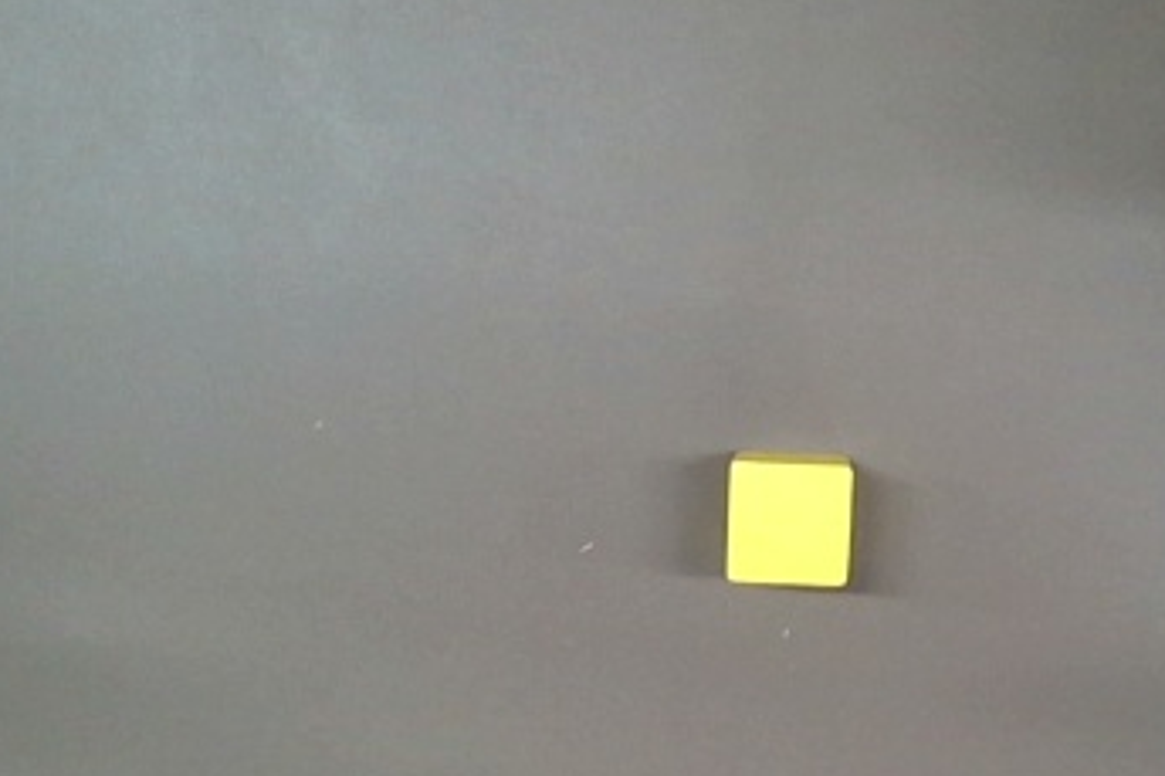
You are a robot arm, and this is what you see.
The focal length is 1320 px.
Q: For my lab report, what is the width of the yellow block @ <787, 540>, in inches? No need to be exact. Reply in plain English.
A: Around 2 in across.
Q: What distance separates the yellow block @ <787, 540> from the camera, in inches? No need to be exact. Reply in plain English.
A: It's about 21 in away.
